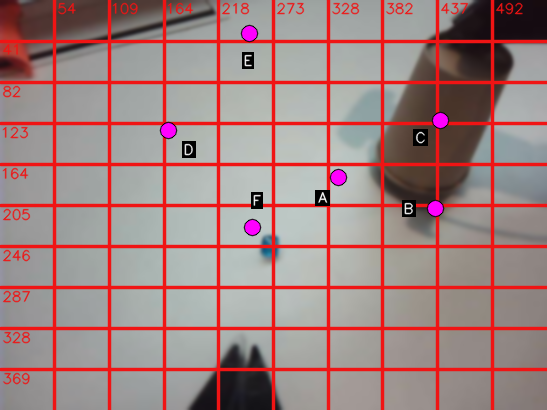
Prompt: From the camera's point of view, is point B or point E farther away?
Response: Point E.

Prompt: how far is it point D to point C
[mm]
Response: 230mm.

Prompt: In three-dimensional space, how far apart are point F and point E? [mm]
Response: 268mm.

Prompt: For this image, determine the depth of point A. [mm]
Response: 320mm.

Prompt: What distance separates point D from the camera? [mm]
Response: 354mm.

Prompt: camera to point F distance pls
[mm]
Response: 292mm.

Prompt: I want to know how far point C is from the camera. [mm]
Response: 253mm.

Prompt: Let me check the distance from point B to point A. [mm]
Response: 79mm.

